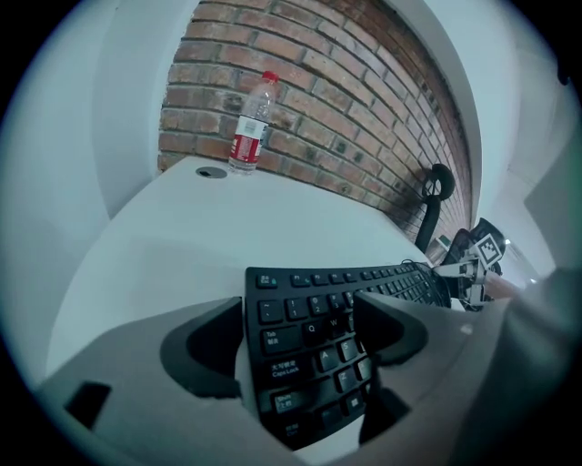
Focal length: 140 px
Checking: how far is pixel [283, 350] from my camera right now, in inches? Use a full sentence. The camera sees pixel [283, 350] at a depth of 2.8 inches.
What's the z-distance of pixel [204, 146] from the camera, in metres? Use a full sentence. Looking through the camera, pixel [204, 146] is about 0.284 metres away.
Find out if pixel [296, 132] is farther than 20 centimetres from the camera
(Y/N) Y.
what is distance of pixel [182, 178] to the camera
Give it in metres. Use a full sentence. The depth of pixel [182, 178] is 0.198 metres.
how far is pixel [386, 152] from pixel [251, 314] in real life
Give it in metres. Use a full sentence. Pixel [386, 152] lies at a distance from pixel [251, 314] of about 0.601 metres.
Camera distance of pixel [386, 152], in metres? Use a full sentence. The estimated depth of pixel [386, 152] from the camera is 0.411 metres.
